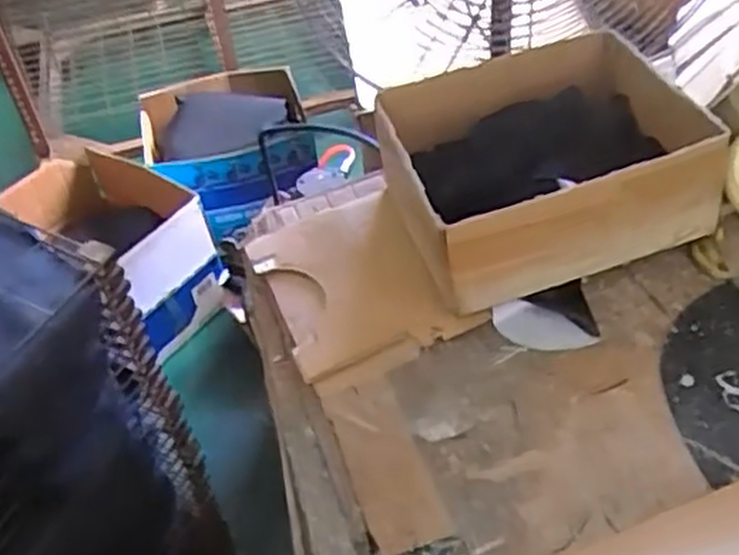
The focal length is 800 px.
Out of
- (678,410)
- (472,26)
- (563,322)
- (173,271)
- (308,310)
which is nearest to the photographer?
(678,410)

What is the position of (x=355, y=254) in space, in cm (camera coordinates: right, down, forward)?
(-1.7, -2.9, 97.9)

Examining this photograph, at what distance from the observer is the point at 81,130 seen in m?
2.596

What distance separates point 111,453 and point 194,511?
0.906ft

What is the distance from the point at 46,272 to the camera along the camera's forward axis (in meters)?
0.944

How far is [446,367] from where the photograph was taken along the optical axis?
87.1 cm

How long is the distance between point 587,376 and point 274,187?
52.07 inches

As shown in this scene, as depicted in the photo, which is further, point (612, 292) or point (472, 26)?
point (472, 26)

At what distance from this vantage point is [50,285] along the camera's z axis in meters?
0.924

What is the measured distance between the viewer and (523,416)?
0.797 m

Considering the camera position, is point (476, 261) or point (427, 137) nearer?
point (476, 261)

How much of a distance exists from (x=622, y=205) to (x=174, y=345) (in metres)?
1.516

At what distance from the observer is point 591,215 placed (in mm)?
820

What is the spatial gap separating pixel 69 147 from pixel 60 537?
1.866m

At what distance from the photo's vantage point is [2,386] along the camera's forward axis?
2.731 feet

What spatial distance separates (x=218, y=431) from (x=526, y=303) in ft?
3.686

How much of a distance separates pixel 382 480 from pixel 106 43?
231.5 centimetres

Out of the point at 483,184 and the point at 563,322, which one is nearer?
the point at 563,322

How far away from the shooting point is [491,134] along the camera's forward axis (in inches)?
40.27

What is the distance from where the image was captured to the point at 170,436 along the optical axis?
1.155 meters

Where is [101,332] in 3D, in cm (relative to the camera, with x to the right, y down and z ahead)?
(-32.0, 6.5, 96.1)

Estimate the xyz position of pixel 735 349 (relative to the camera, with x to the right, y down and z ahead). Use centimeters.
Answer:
(38.4, 7.5, 83.7)

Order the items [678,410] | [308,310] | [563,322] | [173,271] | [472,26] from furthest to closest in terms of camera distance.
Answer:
[173,271] → [472,26] → [308,310] → [563,322] → [678,410]
